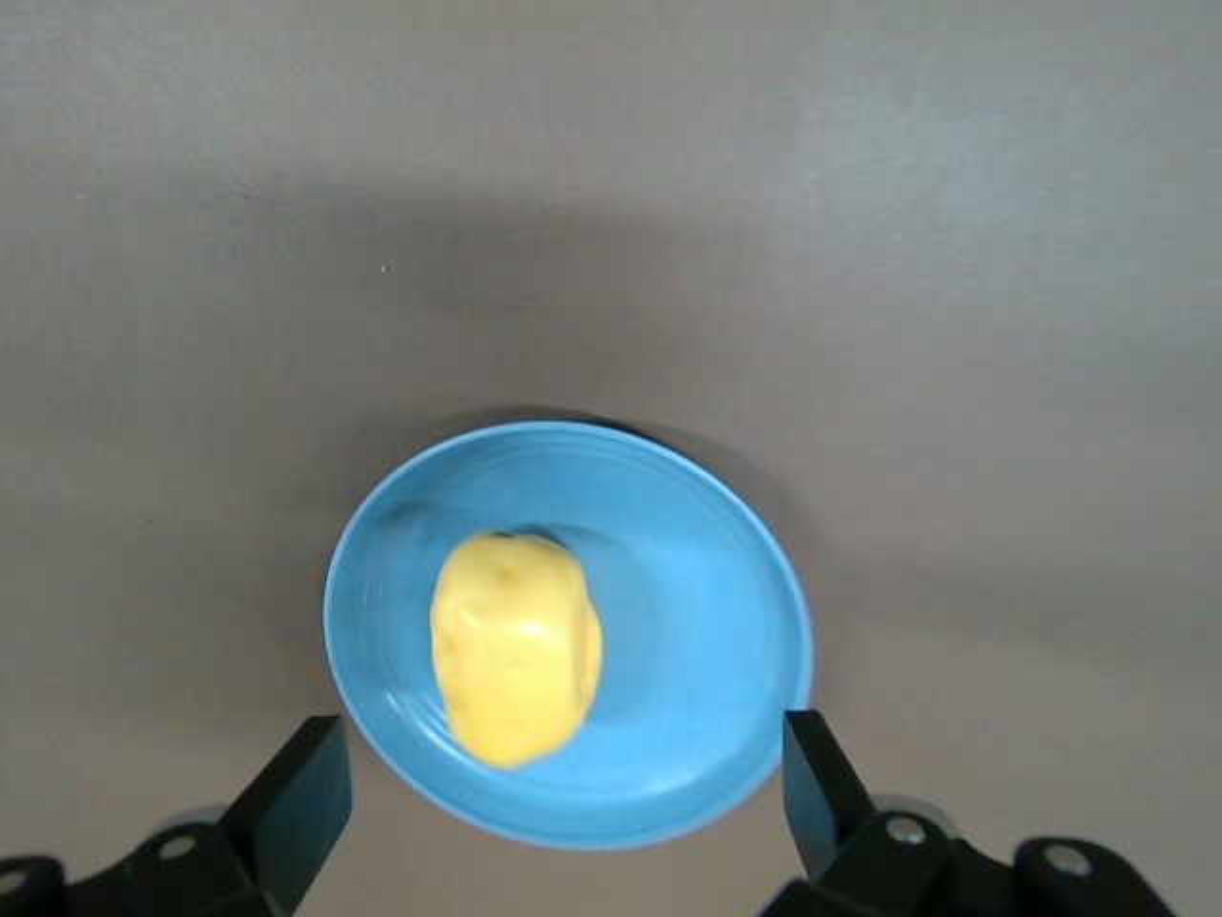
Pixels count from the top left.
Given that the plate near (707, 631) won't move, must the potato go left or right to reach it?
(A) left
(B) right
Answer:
B
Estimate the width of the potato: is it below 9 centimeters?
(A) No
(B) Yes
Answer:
B
